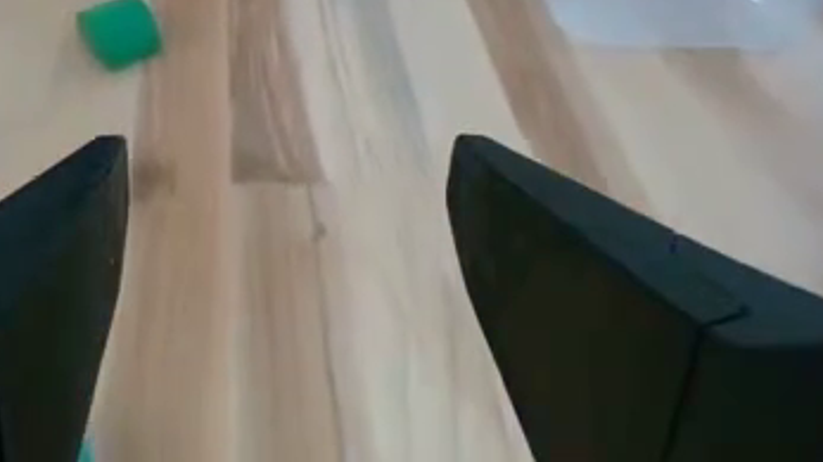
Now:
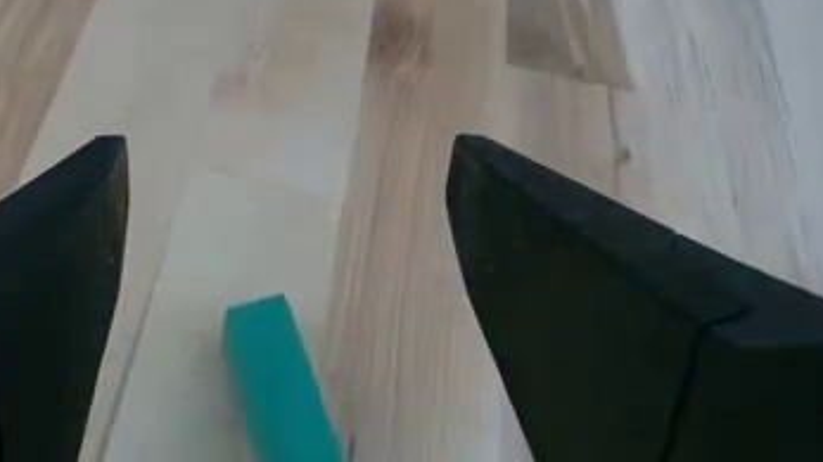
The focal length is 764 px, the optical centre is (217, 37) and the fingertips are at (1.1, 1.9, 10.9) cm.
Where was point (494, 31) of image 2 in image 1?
[222, 162]
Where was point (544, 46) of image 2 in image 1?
[259, 164]
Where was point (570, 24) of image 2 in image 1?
[278, 145]
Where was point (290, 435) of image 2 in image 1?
out of view
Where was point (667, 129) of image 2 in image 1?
[351, 205]
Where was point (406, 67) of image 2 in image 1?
[158, 202]
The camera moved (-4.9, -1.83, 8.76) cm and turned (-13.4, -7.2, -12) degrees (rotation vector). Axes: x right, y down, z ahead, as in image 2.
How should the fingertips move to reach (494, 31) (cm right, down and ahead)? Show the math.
Same point in image 1: (222, 162)
Lens distortion: small
Without the rotation = (222, 162) rotated by (13.4, 7.2, 12) degrees = (310, -8)
Parallax in x = 310 - 494 = -184 px
Pixels from centre = 310 - 217 = 93 px
Depth = (focal length * move right - pixels from centre * move ahead) / parallax = (764 * (-4.9) - 93 * 8.76) / (-184) = (-3743.6 - 814.68) / (-184) = -4558.28 / (-184) = 24.8 cm
Right of the camera = (x - centre x) * depth / focal length = (494 - 217) * 24.8 / 764 = 9.0 cm
Down from the camera = (y - centre y) * depth / focal length = (31 - 37) * 24.8 / 764 = -0.2 cm
From the fingertips = (right, down, depth) - fingertips = (9.0, -0.2, 24.8) - (1.1, 1.9, 10.9) = (7.9, -2.1, 13.9) cm
Would closing now pinch that exact spot? no
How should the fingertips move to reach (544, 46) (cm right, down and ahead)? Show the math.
Same point in image 1: (259, 164)
Lens distortion: small
Without the rotation = (259, 164) rotated by (13.4, 7.2, 12) degrees = (346, 2)
Parallax in x = 346 - 544 = -198 px
Pixels from centre = 346 - 217 = 129 px
Depth = (focal length * move right - pixels from centre * move ahead) / parallax = (764 * (-4.9) - 129 * 8.76) / (-198) = (-3743.6 - 1130.04) / (-198) = -4873.64 / (-198) = 24.6 cm
Right of the camera = (x - centre x) * depth / focal length = (544 - 217) * 24.6 / 764 = 10.5 cm
Down from the camera = (y - centre y) * depth / focal length = (46 - 37) * 24.6 / 764 = 0.3 cm
From the fingertips = (right, down, depth) - fingertips = (10.5, 0.3, 24.6) - (1.1, 1.9, 10.9) = (9.4, -1.6, 13.7) cm
Would closing now pinch that exact spot? no
